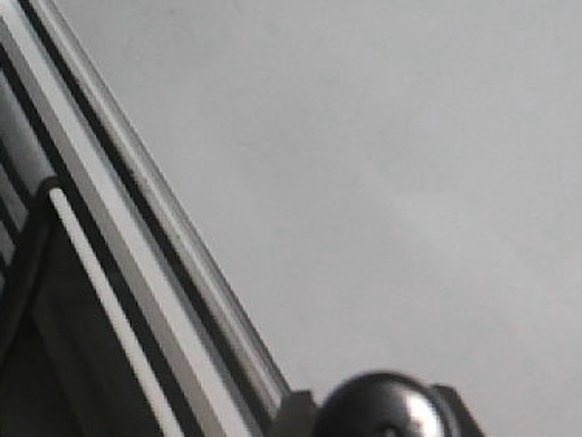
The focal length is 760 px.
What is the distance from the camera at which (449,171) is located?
0.914 ft

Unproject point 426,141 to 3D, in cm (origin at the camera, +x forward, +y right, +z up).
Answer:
(28.8, 5.2, 2.9)

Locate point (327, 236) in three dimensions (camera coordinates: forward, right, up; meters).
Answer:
(0.334, 0.016, -0.008)

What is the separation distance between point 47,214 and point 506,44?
0.42 meters

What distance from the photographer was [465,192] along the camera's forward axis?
0.27m

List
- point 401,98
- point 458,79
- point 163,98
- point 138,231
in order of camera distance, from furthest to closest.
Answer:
point 138,231 → point 163,98 → point 401,98 → point 458,79

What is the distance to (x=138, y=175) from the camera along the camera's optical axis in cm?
45.5

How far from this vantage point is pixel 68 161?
0.53m

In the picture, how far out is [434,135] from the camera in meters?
0.28

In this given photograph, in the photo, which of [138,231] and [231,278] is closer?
[231,278]

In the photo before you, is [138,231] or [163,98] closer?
[163,98]

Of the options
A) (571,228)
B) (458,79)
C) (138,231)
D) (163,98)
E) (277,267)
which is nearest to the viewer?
(571,228)

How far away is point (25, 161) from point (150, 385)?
218mm

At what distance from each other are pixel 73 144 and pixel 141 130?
0.08 meters

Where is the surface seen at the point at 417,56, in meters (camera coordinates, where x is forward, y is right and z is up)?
(0.289, 0.048, 0.062)

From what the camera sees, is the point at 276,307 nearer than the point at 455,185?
No

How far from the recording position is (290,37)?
0.35m

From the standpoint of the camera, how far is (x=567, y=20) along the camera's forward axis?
239mm

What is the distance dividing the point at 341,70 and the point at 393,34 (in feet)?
0.11

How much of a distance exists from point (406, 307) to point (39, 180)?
36.0 cm

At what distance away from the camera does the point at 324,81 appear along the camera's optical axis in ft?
1.09

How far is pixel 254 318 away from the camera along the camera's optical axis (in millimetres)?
379

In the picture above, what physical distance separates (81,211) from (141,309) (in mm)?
118
